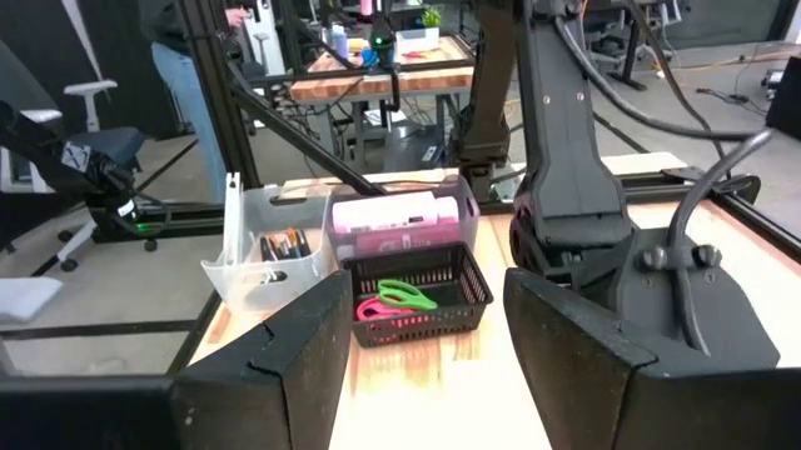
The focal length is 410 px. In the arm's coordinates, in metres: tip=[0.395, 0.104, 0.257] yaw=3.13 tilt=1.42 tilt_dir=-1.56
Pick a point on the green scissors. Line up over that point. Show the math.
Green scissors: at (398, 294)
Spot straight below the gripper: below the image
Error right in the image ≈ -0.042 m
Error up in the image ≈ 0.290 m
Image right, in the arm's axes = (cos(yaw), sin(yaw)) = (cos(3.13), sin(3.13)) = (-1.000, 0.012)
Image up, in the arm's axes = (-sin(yaw), cos(yaw)) = (-0.012, -1.000)
Move = error right · image right + error up · image up = -0.042 · (-1.000, 0.012) + 0.290 · (-0.012, -1.000) = (0.039, -0.291) m
New position = tip + move = (0.395, 0.104) + (0.039, -0.291) = (0.434, -0.187) m
Distance to move = √(0.039² + (-0.291)²) = 0.294 m
Already lined up (within 0.02 m)? 0.294 ≥ 0.02, so no
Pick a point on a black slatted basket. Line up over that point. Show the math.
Black slatted basket: at (438, 268)
Spot straight below the gripper: below the image
Error right in the image ≈ 0.008 m
Error up in the image ≈ 0.330 m
Image right, in the arm's axes = (cos(yaw), sin(yaw)) = (cos(3.13), sin(3.13)) = (-1.000, 0.012)
Image up, in the arm's axes = (-sin(yaw), cos(yaw)) = (-0.012, -1.000)
Move = error right · image right + error up · image up = 0.008 · (-1.000, 0.012) + 0.330 · (-0.012, -1.000) = (-0.012, -0.330) m
New position = tip + move = (0.395, 0.104) + (-0.012, -0.330) = (0.383, -0.226) m
Distance to move = √((-0.012)² + (-0.330)²) = 0.330 m
Already lined up (within 0.02 m)? 0.330 ≥ 0.02, so no
